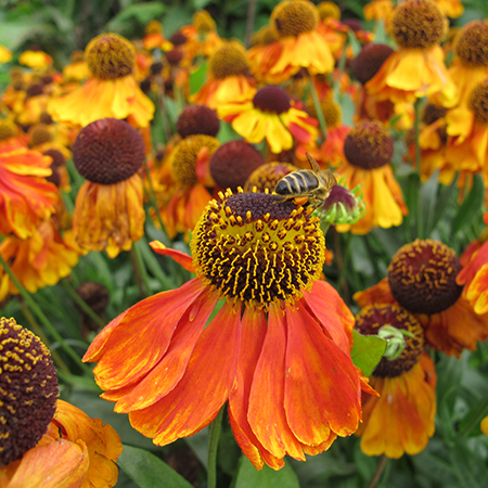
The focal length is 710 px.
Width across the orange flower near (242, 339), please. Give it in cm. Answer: Just about 4.9 centimetres.
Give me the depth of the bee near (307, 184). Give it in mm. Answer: 129 millimetres.
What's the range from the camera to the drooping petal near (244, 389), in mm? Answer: About 124 millimetres from the camera.
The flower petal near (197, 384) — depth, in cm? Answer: I'd say 12.4 centimetres.
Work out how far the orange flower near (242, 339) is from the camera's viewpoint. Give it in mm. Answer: Around 130 millimetres.
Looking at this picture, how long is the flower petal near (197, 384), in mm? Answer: 27 millimetres or so.
